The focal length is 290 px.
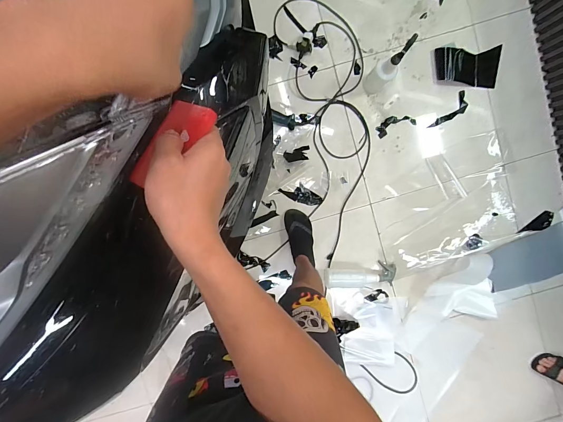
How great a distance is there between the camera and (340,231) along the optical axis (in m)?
1.282

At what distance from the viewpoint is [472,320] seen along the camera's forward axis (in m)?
1.307

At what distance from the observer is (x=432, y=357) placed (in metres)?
1.331

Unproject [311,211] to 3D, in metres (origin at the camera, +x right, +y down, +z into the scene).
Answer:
(0.129, 0.003, 1.273)

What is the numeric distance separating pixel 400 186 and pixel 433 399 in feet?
3.259

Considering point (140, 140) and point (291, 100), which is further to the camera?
point (291, 100)

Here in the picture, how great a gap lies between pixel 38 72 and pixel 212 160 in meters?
0.147

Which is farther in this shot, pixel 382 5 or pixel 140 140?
pixel 382 5

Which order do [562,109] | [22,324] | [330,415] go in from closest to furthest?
[330,415], [22,324], [562,109]

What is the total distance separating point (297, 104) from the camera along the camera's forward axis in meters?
1.225

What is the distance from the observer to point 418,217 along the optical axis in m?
1.280

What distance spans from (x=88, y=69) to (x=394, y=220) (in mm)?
1287

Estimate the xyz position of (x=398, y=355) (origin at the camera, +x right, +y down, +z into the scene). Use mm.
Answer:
(516, 637, 1299)

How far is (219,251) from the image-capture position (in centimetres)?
26.0

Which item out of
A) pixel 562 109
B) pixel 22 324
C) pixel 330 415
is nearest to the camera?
pixel 330 415

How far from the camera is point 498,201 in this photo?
128.9 centimetres

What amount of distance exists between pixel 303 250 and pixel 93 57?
115.4cm

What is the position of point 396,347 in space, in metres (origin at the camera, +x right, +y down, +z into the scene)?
(0.512, 0.608, 1.307)

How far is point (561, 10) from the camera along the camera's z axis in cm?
108.6

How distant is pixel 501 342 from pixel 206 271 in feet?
5.249

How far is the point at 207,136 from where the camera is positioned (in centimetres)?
28.5

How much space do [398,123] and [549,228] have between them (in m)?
0.800

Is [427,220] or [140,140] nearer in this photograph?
[140,140]
